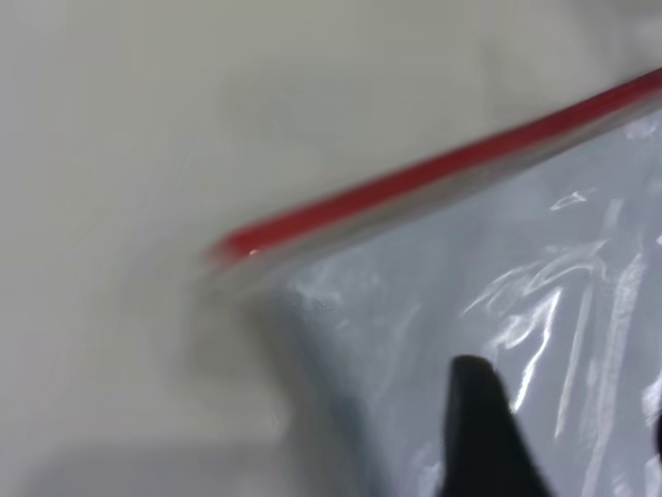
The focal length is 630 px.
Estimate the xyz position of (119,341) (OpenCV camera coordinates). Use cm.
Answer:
(-7.1, 2.8, 20.8)

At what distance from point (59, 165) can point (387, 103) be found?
12.9cm

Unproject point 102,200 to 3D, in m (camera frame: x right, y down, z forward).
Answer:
(-0.082, -0.019, 0.222)

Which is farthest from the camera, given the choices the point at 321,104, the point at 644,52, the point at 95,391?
the point at 644,52

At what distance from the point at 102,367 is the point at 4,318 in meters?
0.034

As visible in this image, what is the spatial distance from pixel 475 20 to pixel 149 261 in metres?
0.185

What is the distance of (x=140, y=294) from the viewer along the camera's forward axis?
0.215 metres

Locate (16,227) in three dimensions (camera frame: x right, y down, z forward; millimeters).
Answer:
(-107, -10, 212)

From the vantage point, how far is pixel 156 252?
0.221 metres

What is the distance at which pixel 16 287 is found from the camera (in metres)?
0.206

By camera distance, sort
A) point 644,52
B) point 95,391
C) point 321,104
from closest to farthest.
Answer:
point 95,391 → point 321,104 → point 644,52

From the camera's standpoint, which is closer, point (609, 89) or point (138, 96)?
point (138, 96)

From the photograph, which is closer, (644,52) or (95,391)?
(95,391)

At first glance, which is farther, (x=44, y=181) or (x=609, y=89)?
(x=609, y=89)

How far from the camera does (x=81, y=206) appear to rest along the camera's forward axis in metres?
0.220

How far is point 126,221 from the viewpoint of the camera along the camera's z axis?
0.730ft

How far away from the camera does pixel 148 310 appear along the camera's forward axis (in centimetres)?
21.3

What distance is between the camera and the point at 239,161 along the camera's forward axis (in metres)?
0.235

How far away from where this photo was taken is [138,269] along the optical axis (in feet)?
0.715

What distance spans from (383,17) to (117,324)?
0.172 metres

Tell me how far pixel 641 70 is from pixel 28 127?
10.70 inches

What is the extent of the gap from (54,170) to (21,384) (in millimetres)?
73

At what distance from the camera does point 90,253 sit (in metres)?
0.216
